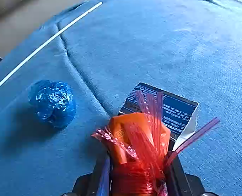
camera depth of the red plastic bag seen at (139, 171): 10 cm.
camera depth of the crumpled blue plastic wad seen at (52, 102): 30 cm.
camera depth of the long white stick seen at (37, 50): 58 cm.
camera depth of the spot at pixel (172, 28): 45 cm.
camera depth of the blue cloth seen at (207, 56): 35 cm.
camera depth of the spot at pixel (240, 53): 33 cm.
